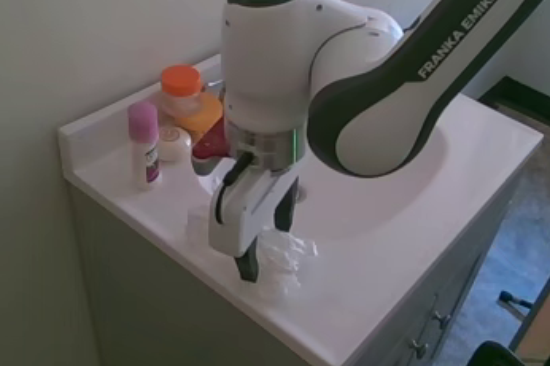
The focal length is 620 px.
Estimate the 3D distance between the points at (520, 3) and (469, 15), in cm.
3.9
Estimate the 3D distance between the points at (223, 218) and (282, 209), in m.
0.18
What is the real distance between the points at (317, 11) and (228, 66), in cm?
9.5
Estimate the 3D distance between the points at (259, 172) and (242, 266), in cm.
15.0
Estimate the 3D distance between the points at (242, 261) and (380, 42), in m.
0.31
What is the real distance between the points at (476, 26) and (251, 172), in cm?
26.7
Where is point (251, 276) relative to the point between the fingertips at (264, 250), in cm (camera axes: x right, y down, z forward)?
-1.2, 2.6, -4.1
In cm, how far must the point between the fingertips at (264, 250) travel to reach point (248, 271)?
5.3
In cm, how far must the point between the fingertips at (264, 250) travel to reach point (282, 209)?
5.6
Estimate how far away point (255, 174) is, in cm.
62.5
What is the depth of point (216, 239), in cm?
63.1
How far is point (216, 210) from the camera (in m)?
0.60
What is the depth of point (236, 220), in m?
0.61
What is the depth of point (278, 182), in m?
0.68
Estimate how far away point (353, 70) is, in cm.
51.1
